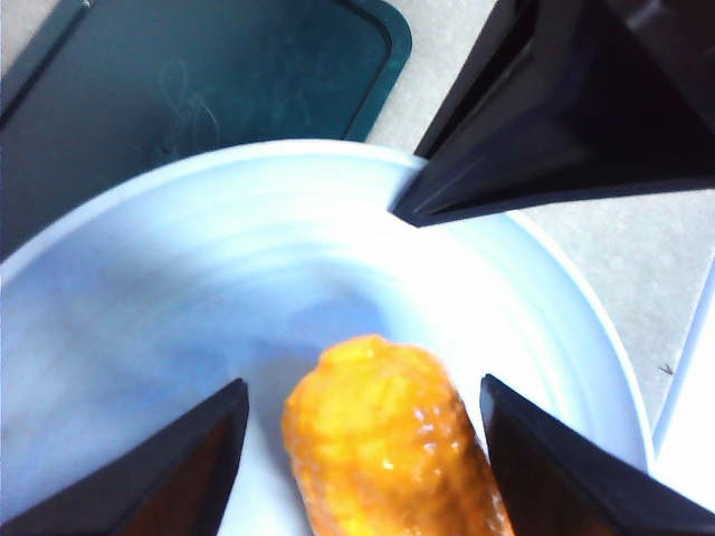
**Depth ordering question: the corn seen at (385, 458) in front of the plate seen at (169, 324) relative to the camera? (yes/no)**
yes

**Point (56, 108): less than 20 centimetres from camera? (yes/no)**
no

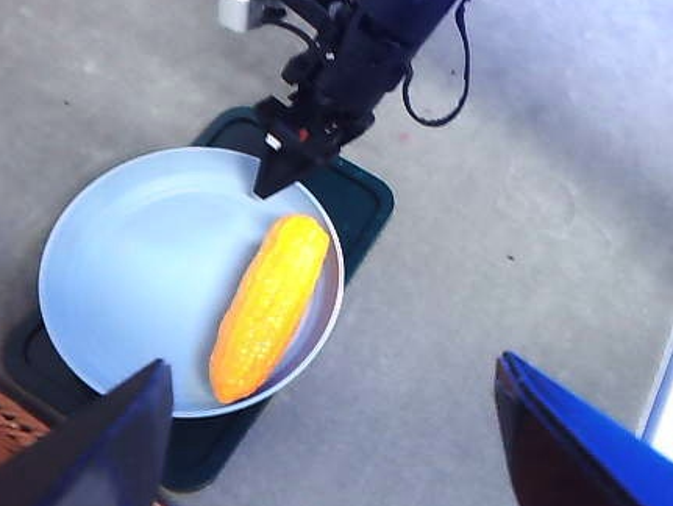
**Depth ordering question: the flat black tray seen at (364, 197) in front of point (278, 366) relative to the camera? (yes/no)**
no

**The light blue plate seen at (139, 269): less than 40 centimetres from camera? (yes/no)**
no

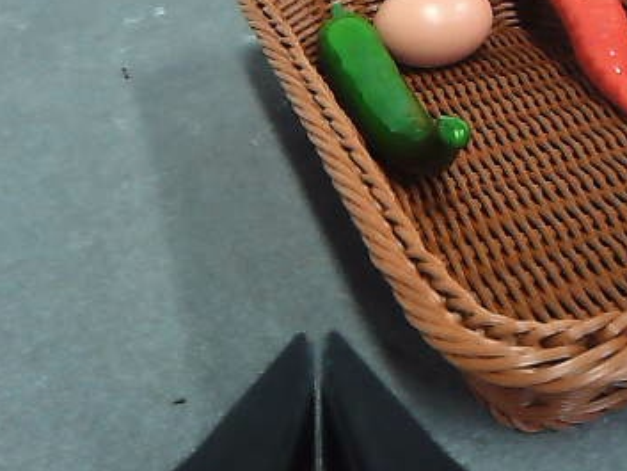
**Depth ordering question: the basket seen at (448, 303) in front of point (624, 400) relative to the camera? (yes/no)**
yes

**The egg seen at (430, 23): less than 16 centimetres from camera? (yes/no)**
no

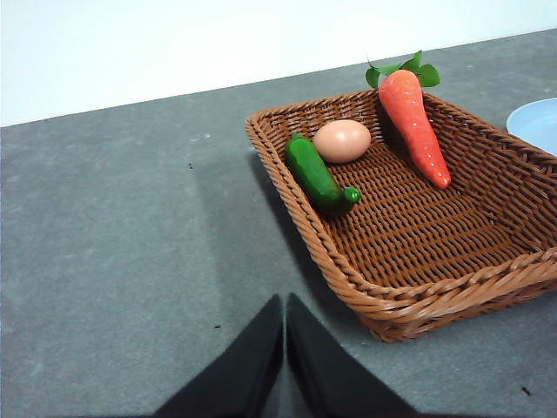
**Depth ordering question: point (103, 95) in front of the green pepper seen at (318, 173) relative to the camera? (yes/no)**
no

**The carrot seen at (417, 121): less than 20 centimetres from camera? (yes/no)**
no

